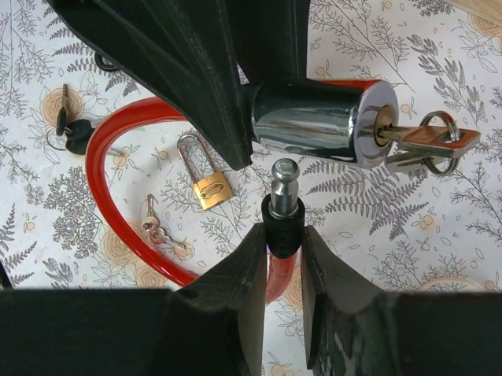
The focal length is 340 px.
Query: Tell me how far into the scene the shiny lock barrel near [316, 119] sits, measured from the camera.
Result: 96mm
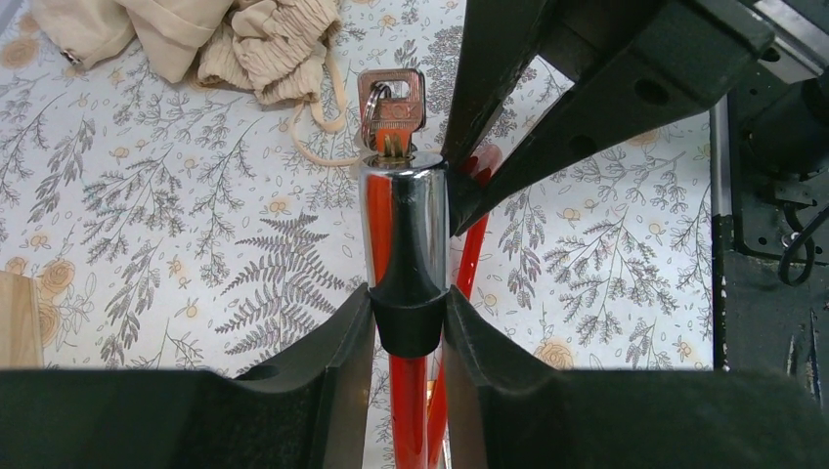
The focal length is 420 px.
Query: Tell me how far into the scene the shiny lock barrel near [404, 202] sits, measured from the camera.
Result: 109mm
